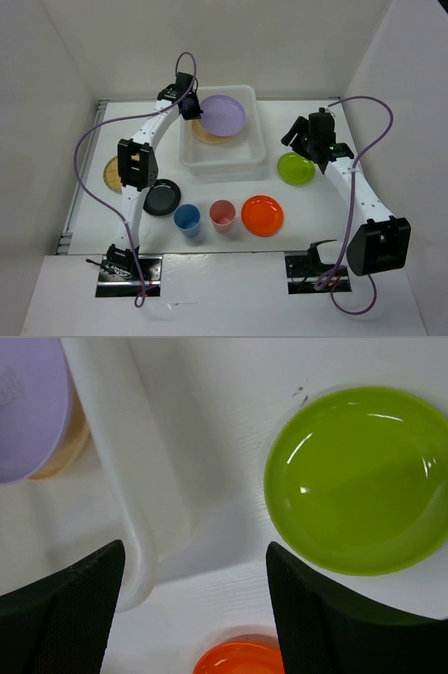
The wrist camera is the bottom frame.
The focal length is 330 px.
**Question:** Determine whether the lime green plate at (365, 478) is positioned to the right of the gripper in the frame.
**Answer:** yep

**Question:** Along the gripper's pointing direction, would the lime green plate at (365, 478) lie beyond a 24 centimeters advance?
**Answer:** nope

